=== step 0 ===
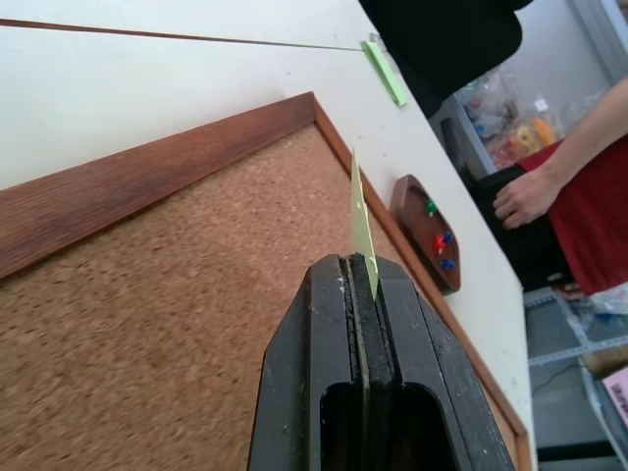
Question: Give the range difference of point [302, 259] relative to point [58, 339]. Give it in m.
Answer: The gap is 0.086 m.

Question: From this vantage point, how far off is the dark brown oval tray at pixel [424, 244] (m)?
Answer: Maybe 0.316 m.

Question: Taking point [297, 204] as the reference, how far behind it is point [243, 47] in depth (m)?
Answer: The gap is 0.030 m.

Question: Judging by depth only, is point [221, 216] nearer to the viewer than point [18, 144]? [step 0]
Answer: no

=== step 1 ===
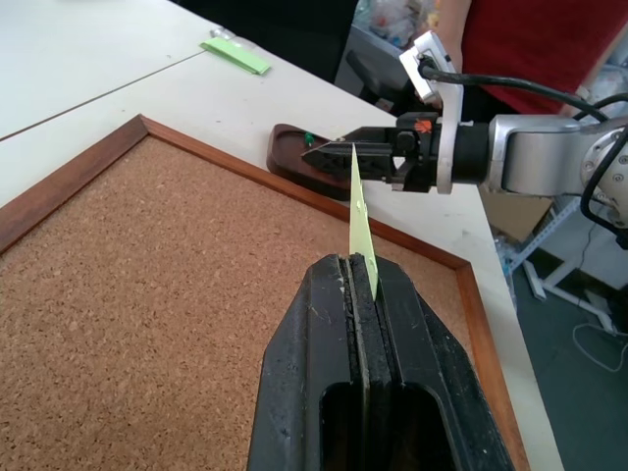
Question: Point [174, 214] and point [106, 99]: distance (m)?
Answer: Best guess: 0.145 m.

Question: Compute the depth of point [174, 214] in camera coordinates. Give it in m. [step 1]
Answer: I'd estimate 0.240 m.

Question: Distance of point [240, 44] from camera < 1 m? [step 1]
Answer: yes

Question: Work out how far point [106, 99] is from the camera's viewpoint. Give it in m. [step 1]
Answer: It's about 0.310 m away.

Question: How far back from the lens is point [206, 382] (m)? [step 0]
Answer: Point [206, 382] sits about 0.116 m away.

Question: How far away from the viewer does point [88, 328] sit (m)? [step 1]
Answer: The camera is 0.168 m from point [88, 328].

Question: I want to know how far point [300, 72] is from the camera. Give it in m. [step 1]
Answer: 0.593 m, roughly.

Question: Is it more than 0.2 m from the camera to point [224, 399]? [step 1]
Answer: no

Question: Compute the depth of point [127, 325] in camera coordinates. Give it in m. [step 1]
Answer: It's 0.176 m away.

